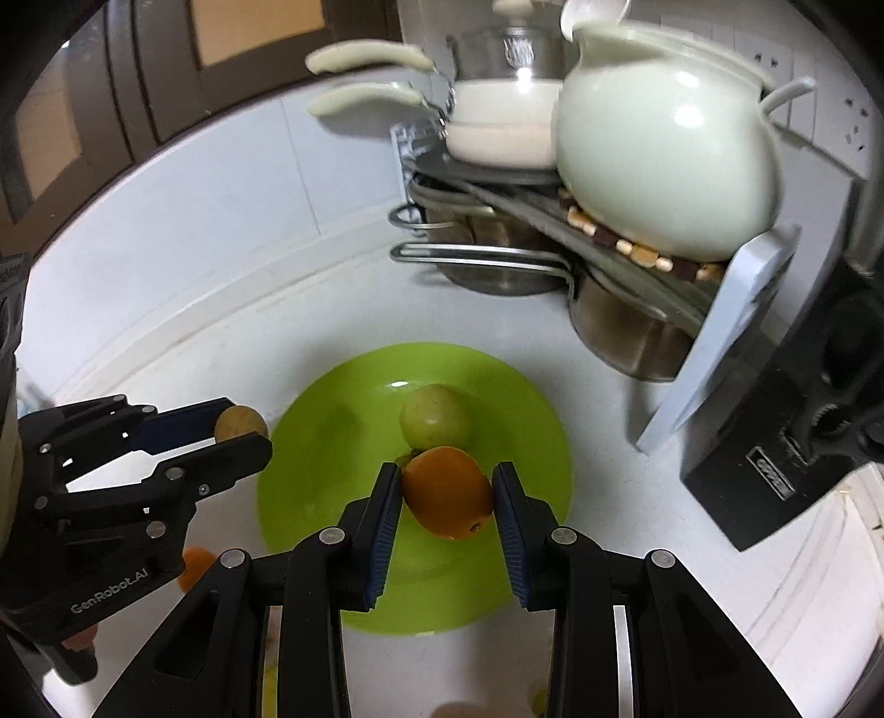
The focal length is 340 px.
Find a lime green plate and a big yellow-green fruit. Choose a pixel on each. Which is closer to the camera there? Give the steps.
Lime green plate: at (332, 439), depth ~ 25.0 cm
Big yellow-green fruit: at (434, 417), depth ~ 21.1 cm
Depths: 21.1 < 25.0
Closer to the camera: big yellow-green fruit
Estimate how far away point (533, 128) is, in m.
0.214
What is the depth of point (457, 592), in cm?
16.7
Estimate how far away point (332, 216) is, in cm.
39.7
